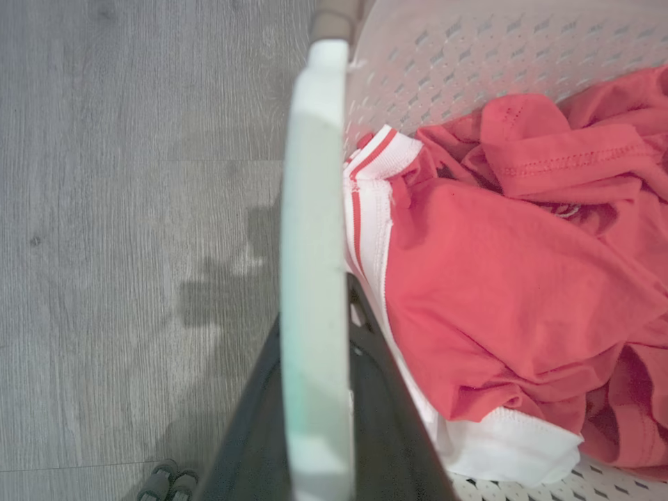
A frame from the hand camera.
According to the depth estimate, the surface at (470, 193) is 157 mm from the camera.
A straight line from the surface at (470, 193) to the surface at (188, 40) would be 356 mm long.
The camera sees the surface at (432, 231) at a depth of 150 mm.
